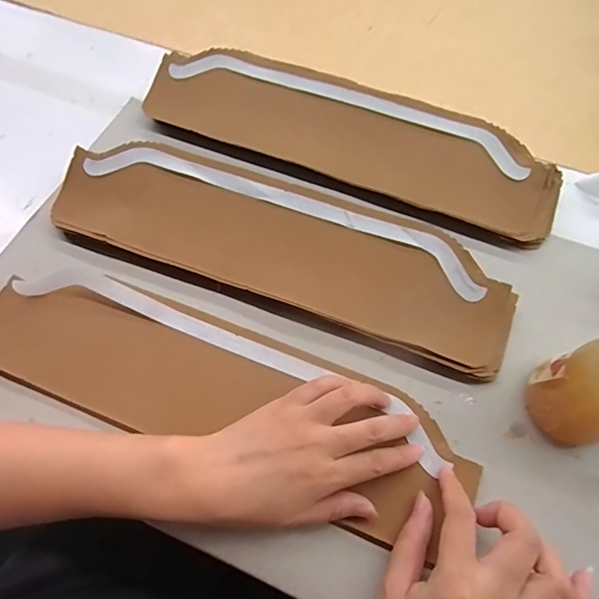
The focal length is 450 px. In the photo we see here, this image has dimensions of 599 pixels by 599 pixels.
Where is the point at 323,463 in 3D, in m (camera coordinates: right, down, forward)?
(0.016, 0.108, 0.297)

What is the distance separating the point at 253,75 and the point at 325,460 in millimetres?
406

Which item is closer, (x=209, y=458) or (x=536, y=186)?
(x=209, y=458)

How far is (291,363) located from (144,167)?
0.235 metres

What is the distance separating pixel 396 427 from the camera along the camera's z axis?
12.74 inches

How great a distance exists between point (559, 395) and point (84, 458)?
0.324 meters

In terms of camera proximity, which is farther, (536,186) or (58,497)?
(536,186)

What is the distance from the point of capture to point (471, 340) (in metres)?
0.367

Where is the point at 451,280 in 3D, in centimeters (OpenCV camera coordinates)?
(12.8, -1.6, 38.0)

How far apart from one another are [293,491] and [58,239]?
12.56 inches

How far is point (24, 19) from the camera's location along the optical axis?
55.8 cm

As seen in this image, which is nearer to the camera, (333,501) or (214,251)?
(333,501)

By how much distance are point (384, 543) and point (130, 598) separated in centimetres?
23.6

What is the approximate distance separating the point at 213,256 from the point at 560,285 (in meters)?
0.313

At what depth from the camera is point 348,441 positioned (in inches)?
12.03

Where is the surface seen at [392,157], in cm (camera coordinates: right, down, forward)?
(9.4, -14.3, 45.5)

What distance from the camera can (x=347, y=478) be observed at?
11.86 inches

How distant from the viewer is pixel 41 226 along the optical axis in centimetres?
43.1

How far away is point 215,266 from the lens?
1.329 feet

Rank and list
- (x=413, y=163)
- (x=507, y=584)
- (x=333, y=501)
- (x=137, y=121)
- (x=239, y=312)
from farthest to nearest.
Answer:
(x=137, y=121), (x=413, y=163), (x=239, y=312), (x=333, y=501), (x=507, y=584)

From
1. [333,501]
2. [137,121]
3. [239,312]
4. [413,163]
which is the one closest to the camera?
[333,501]

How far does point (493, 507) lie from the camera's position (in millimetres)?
301

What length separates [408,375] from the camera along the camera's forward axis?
0.374 metres
